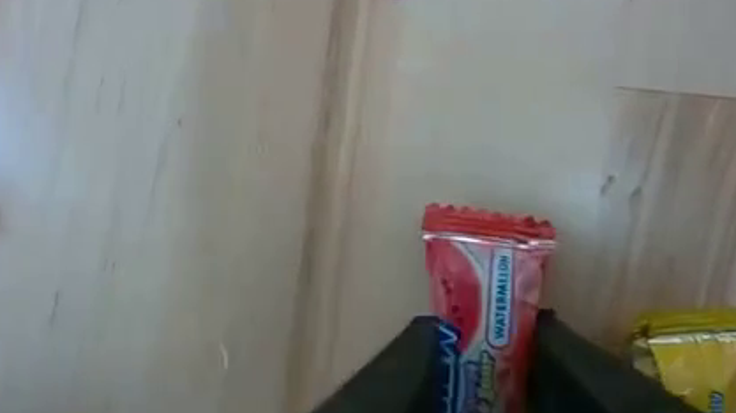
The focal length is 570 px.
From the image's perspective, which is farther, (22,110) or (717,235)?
(22,110)

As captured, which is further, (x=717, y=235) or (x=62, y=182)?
(x=62, y=182)

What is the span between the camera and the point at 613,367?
0.254ft

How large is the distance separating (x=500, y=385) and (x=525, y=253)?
2.3 centimetres

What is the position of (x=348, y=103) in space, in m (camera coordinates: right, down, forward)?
(-0.004, -0.021, 0.119)

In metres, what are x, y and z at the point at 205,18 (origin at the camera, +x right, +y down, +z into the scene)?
(-0.034, -0.040, 0.128)

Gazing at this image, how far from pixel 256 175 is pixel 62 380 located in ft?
0.199

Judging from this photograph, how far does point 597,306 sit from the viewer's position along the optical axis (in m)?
0.104

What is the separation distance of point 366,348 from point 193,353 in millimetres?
36

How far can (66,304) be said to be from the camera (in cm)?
12.8

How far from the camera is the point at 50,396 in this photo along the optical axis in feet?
0.416

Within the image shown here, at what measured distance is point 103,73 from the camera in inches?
5.18

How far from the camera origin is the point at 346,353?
0.114 m

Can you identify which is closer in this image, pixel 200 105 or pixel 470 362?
pixel 470 362

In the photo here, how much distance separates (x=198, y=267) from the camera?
0.402 feet

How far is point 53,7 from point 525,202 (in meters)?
0.111

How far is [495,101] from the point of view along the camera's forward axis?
11.2 centimetres
